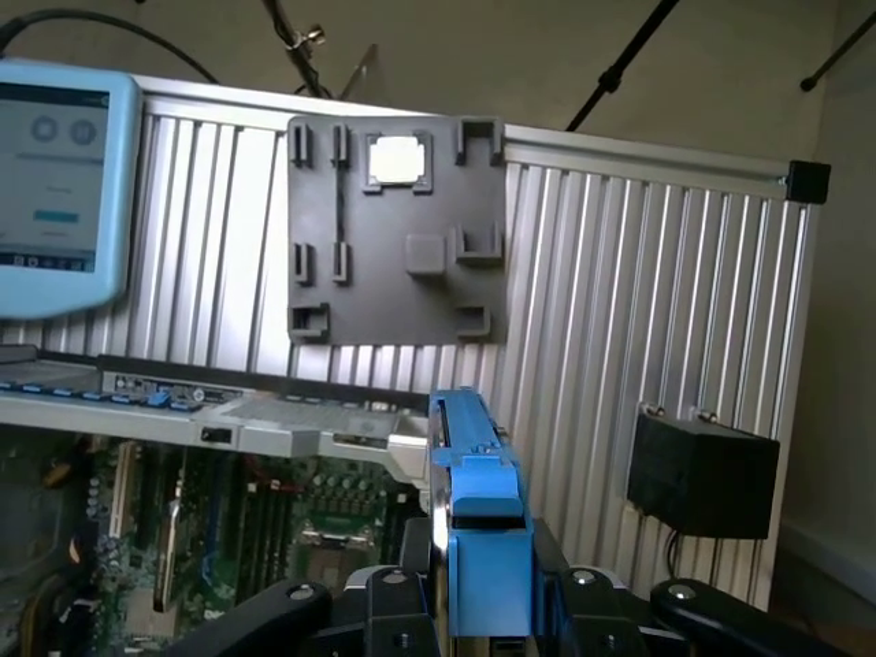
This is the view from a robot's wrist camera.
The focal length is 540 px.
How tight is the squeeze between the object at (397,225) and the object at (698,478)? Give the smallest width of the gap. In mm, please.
145

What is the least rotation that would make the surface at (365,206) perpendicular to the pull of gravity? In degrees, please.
1

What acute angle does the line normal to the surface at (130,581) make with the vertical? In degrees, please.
3

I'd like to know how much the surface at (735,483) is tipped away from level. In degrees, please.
9

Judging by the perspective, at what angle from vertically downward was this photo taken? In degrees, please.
2

